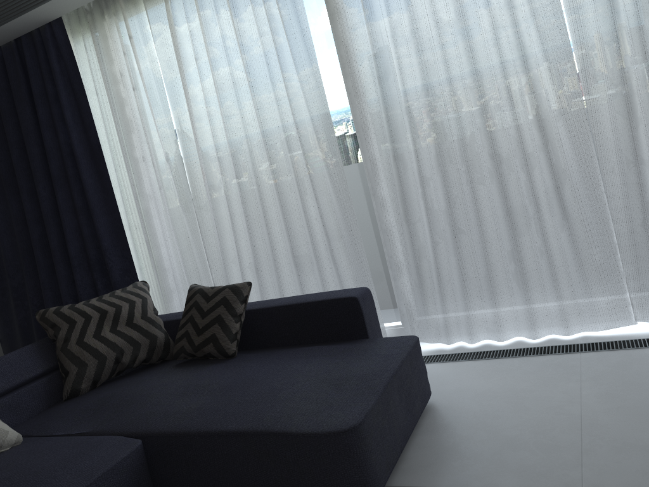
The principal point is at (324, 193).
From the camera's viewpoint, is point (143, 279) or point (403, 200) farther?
point (143, 279)

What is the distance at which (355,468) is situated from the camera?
69.3 inches

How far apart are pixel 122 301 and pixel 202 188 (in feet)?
3.22

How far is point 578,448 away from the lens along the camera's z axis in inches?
73.2

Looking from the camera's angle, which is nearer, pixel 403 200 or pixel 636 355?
pixel 636 355

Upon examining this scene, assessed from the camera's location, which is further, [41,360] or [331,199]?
[331,199]

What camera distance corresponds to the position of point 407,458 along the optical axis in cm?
205

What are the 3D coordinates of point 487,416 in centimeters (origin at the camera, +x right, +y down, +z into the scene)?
(64, 88, 221)

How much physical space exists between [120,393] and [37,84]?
2540 millimetres

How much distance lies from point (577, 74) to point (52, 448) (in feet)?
9.47

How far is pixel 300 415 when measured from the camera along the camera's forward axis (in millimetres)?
1916

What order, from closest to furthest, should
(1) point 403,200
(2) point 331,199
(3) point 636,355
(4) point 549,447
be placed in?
(4) point 549,447 → (3) point 636,355 → (1) point 403,200 → (2) point 331,199

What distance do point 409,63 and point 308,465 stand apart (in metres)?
2.03

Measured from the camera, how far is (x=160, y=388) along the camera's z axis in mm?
2438

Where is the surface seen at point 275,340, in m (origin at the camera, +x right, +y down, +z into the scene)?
(-0.25, 0.74, 2.81)

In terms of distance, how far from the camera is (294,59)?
10.7 ft

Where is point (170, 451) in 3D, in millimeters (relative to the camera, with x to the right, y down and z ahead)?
(-563, 946, 2051)

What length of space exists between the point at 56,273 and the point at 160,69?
6.00 ft

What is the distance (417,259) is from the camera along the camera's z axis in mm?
3042

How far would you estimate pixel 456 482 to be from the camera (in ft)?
6.02

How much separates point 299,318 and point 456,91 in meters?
1.39

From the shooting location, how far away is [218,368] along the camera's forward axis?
8.41ft

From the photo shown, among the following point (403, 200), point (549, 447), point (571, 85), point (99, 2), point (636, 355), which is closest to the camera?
point (549, 447)
